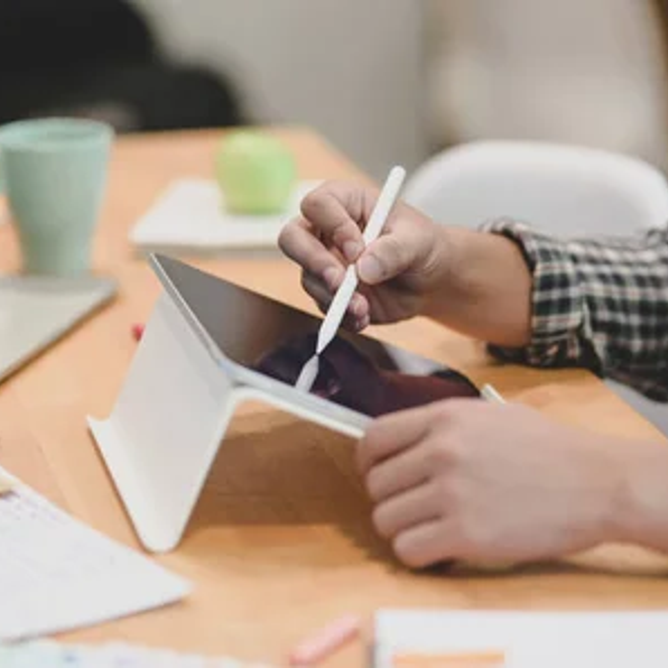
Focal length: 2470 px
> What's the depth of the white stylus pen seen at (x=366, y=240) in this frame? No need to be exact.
1.6 m
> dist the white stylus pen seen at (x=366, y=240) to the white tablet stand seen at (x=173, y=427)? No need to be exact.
0.2 m
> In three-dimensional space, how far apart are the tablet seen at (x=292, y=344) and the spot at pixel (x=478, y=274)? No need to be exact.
0.2 m
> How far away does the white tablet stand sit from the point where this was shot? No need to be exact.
1.5 m
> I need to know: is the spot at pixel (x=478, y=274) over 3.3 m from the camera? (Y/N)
N
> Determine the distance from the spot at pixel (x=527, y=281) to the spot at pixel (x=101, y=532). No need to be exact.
0.4 m
